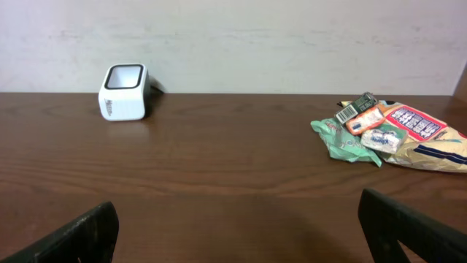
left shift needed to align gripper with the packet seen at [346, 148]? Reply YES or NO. NO
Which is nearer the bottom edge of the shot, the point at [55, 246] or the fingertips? the point at [55, 246]
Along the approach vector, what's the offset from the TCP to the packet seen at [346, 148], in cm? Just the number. 25.2
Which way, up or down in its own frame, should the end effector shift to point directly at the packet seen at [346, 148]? down
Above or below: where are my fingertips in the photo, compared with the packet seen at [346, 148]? below
